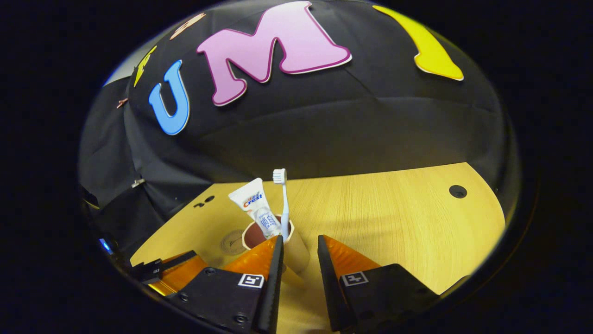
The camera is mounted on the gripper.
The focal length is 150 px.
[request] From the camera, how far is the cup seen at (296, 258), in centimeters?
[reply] 16 centimeters
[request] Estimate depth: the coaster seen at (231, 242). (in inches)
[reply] 11 inches
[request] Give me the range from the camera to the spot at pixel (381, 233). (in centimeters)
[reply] 20 centimeters
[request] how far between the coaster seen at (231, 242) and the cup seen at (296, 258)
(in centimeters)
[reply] 20 centimeters
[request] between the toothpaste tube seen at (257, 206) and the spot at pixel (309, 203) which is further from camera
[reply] the spot at pixel (309, 203)
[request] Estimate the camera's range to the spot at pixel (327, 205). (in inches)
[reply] 12 inches
